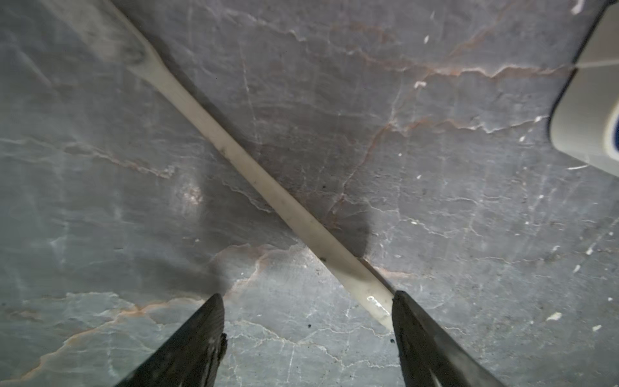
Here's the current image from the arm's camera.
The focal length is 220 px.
(1) distance camera the spot at pixel [85, 102]
A: 7.1cm
B: 15.1cm
C: 3.4cm
D: 31.8cm
Solution: A
(2) Let me know the depth of the spot at pixel [197, 259].
A: 9.7cm
B: 5.6cm
Solution: A
(3) dist the spot at pixel [179, 75] to the spot at pixel [510, 241]?
A: 28.8cm
B: 18.0cm
Solution: B
(4) What's the camera depth reading for the spot at pixel [238, 203]?
A: 9.1cm
B: 20.4cm
C: 13.6cm
Solution: A
